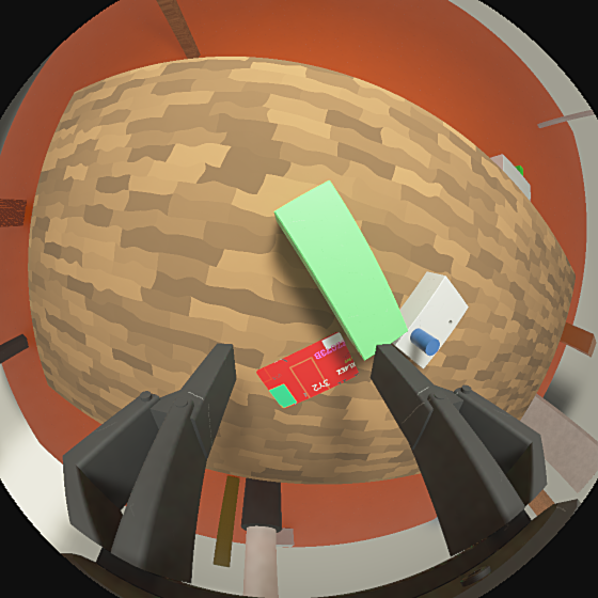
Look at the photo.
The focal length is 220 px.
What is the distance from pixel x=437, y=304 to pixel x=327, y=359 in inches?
4.4 inches

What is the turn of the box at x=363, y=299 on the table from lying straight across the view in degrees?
58 deg

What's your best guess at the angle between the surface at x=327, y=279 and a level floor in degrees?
0 deg

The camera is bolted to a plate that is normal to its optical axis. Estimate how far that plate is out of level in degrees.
14 deg

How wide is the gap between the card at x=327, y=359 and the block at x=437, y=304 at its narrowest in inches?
1.4 inches

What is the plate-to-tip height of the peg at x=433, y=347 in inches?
1.0 inches

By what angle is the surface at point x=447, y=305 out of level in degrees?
0 deg

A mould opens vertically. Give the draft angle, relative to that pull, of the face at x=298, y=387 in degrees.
90 deg

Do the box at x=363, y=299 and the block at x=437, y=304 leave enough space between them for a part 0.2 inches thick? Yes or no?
Yes

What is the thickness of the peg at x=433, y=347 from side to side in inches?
0.6 inches

